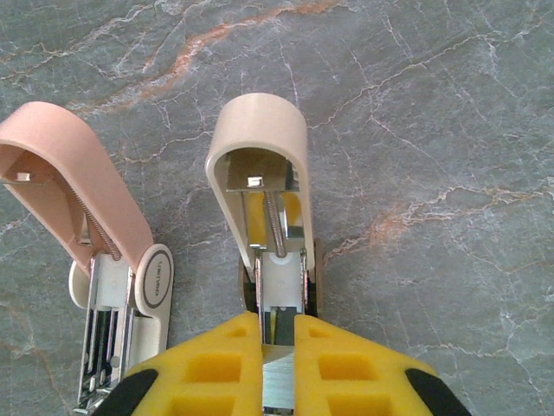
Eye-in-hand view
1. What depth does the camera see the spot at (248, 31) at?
about 5.8 inches
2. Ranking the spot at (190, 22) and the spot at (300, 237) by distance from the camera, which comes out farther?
the spot at (190, 22)
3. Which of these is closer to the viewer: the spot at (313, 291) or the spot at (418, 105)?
the spot at (313, 291)
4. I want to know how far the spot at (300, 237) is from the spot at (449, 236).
about 2.5 inches
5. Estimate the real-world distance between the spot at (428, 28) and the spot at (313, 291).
about 4.6 inches
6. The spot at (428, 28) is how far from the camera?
about 5.4 inches
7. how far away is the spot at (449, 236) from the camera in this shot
about 5.0 inches
